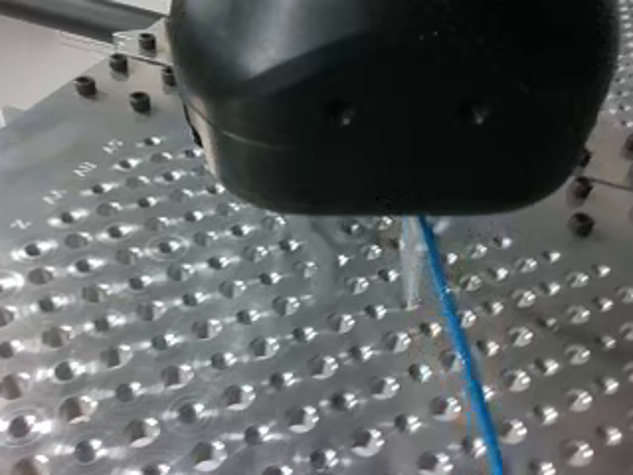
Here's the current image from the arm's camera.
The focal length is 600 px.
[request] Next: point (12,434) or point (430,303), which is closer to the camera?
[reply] Point (12,434), it seems.
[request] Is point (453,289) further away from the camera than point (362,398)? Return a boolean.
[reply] true
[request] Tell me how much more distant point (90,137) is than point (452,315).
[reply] Just about 6.3 cm.
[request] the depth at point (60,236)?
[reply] Approximately 22.4 cm.
